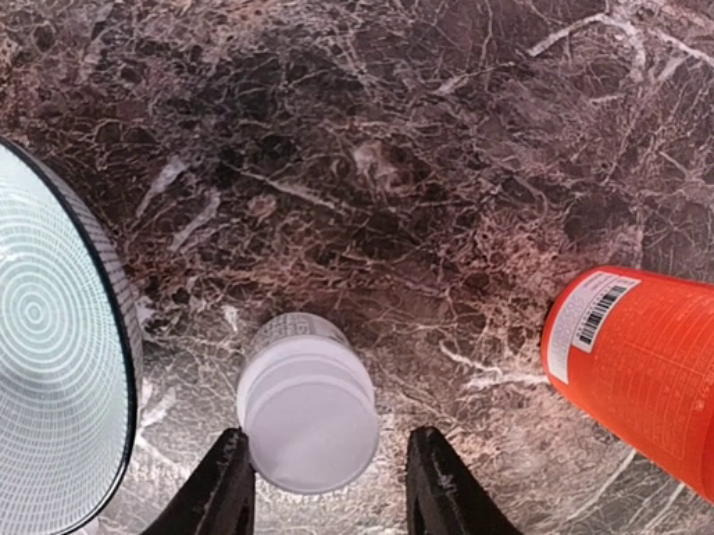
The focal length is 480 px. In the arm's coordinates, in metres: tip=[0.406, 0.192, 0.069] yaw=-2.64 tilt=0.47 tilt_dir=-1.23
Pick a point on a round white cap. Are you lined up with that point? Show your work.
Round white cap: at (311, 430)
Where the gripper would land: (330, 449)
Error right in the image: about -0.004 m
Error up in the image: about 0.007 m
Image right, in the arm's axes = (cos(yaw), sin(yaw)) = (cos(-2.64), sin(-2.64)) = (-0.877, -0.481)
Image up, in the arm's axes = (-sin(yaw), cos(yaw)) = (0.481, -0.877)
Move = error right * image right + error up * image up = -0.004 * (-0.877, -0.481) + 0.007 * (0.481, -0.877) = (0.007, -0.004) m
Target = tip + move = (0.406, 0.192) + (0.007, -0.004) = (0.413, 0.188) m
Length of the move = sqrt(0.007^2 + (-0.004)^2) = 0.008 m
Lined up (within 0.02 m)? 0.008 < 0.02, so yes
